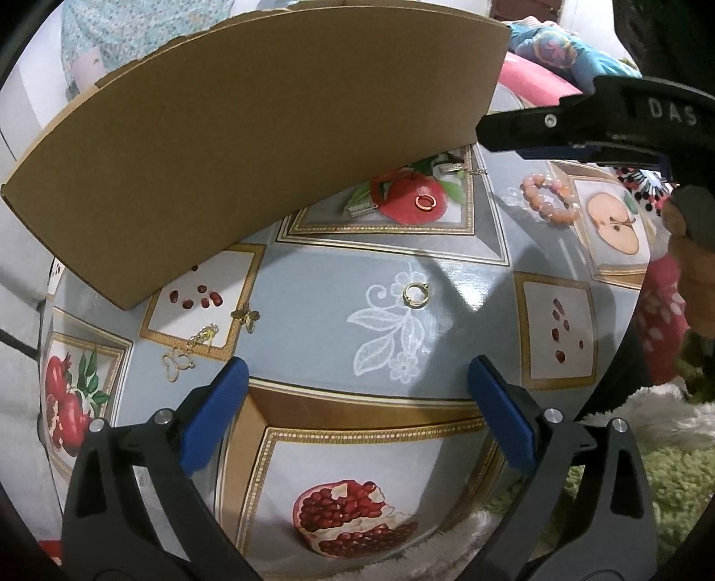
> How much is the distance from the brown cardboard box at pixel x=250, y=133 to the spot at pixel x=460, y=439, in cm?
15.9
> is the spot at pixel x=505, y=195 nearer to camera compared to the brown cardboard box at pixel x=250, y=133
No
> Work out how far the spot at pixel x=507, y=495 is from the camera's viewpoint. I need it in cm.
8.7
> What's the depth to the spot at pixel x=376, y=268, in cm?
14.0
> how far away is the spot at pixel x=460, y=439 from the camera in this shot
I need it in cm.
10.1
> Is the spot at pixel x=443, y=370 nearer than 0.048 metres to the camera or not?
No
